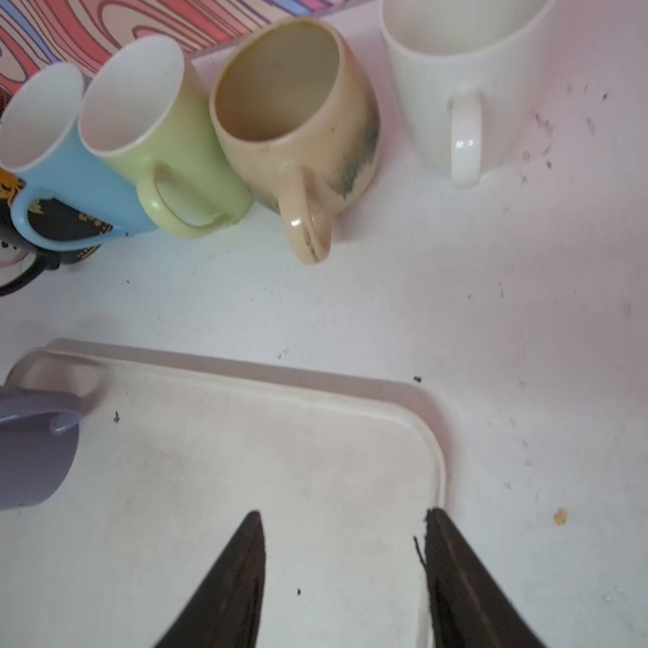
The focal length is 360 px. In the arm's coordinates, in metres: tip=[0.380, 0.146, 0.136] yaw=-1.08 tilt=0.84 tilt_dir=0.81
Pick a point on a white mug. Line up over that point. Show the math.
White mug: at (463, 83)
Spot straight below the gripper: (408, 486)
Offset right in the image ~ 0.050 m
Offset up in the image ~ 0.164 m
Image right, in the arm's axes = (cos(yaw), sin(yaw)) = (cos(-1.08), sin(-1.08)) = (0.471, -0.882)
Image up, in the arm's axes = (-sin(yaw), cos(yaw)) = (0.882, 0.471)
Move = offset right * image right + offset up * image up = 0.050 * (0.471, -0.882) + 0.164 * (0.882, 0.471) = (0.168, 0.033) m
Target = tip + move = (0.380, 0.146) + (0.168, 0.033) = (0.548, 0.179) m
Distance to move = sqrt(0.168**2 + 0.033**2) = 0.171 m
Already lined up (within 0.02 m)? 0.171 >= 0.02, so no
